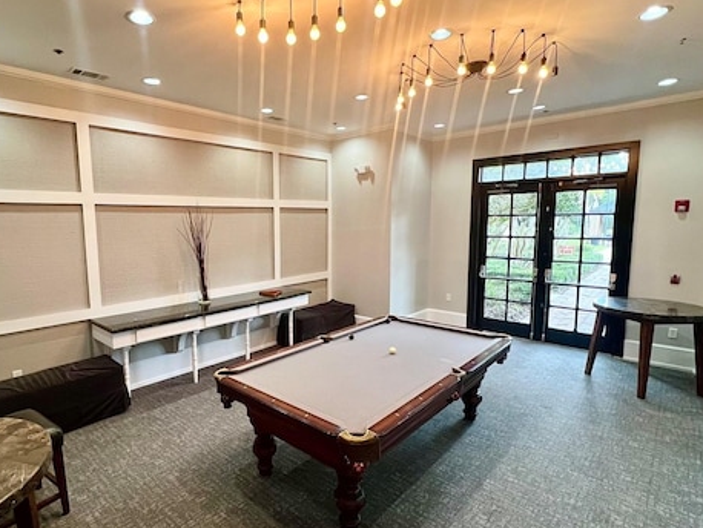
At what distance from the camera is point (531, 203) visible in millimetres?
5637

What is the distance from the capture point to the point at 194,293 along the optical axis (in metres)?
4.38

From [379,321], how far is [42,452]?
9.43 feet

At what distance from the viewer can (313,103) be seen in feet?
14.3

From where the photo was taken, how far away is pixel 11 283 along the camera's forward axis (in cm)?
299

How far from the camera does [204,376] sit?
4206 millimetres

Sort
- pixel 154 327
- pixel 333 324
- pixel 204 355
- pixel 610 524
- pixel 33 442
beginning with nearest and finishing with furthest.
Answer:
pixel 33 442, pixel 610 524, pixel 154 327, pixel 204 355, pixel 333 324

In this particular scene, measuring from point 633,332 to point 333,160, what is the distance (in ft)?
14.2

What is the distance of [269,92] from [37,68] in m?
1.98

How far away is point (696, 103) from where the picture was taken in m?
4.65

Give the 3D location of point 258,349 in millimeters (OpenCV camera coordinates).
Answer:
(-1257, 1120, 5120)

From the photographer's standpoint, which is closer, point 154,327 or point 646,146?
point 154,327

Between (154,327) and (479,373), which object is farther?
(154,327)

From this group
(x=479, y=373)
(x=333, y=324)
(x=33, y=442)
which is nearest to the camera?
(x=33, y=442)

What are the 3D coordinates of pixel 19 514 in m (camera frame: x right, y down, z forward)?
(-1.43, 1.08, 1.52)

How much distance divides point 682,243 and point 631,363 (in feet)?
4.61

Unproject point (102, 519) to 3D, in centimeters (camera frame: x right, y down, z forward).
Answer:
(-141, 144, 206)

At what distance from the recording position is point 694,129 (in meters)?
4.68

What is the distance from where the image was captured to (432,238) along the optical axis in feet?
21.3

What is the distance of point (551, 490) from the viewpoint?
103 inches

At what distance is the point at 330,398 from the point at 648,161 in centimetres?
467

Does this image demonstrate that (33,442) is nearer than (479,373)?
Yes

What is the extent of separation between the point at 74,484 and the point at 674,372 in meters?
5.73
